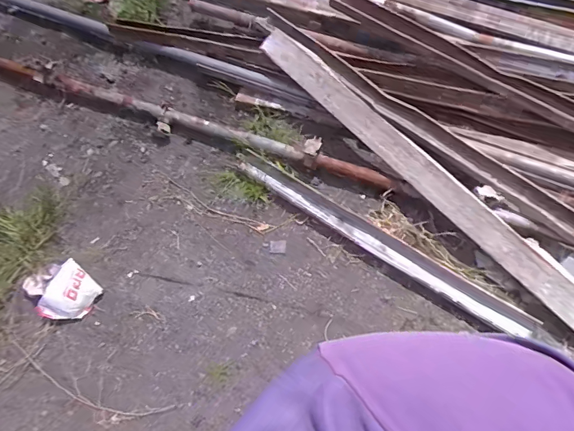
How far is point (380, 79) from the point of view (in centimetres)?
155.8

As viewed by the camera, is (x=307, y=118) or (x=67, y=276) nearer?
(x=67, y=276)

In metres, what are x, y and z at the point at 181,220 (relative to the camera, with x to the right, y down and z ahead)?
(-0.363, 0.019, 1.492)

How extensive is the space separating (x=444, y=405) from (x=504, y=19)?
6.447 feet

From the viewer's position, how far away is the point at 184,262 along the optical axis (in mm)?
1436

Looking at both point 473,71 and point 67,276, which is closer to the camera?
point 67,276

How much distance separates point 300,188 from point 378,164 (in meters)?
0.323

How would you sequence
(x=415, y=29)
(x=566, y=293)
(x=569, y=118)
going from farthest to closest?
(x=415, y=29) → (x=569, y=118) → (x=566, y=293)

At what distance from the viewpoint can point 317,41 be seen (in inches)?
62.04

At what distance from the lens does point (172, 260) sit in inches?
56.87

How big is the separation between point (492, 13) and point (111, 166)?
63.20 inches

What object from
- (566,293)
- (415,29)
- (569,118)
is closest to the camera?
(566,293)

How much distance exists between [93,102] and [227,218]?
0.705m

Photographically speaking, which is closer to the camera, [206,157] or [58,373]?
[58,373]

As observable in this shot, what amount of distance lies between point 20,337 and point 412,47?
5.565 ft

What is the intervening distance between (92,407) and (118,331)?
0.748 feet

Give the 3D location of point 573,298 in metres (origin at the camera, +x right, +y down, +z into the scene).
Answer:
(0.831, 0.240, 1.254)

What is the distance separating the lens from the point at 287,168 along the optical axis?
1510 mm

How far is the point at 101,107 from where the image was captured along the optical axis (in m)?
1.684

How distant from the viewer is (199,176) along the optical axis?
1.532 m

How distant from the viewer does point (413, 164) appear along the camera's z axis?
4.567ft

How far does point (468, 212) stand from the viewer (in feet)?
4.444

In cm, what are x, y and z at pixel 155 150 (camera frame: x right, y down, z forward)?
(-49.0, -24.3, 161.3)
